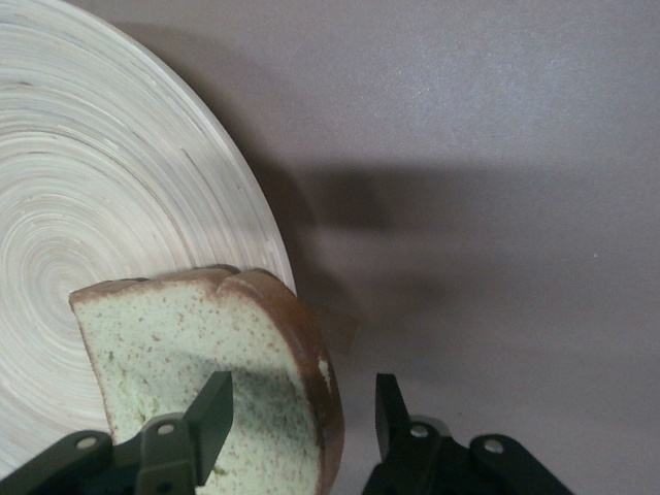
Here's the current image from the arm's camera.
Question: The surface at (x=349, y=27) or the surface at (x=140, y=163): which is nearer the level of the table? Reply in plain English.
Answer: It's the surface at (x=349, y=27).

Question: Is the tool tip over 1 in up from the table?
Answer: yes

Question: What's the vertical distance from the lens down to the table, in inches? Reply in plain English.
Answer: The camera is at 7.4 in.

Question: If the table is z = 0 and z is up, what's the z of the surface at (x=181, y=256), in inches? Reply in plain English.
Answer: It's 0.9 in up.

